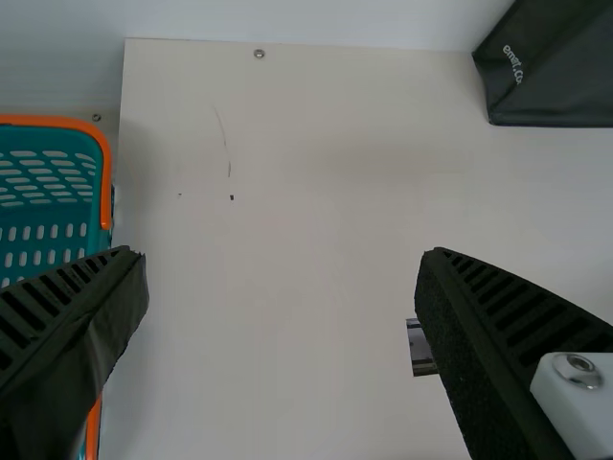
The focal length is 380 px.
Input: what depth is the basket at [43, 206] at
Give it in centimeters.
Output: about 52.1 cm
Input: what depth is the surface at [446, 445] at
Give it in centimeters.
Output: about 38.4 cm
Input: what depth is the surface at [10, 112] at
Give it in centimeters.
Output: about 57.0 cm
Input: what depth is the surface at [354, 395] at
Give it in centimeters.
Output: about 38.5 cm
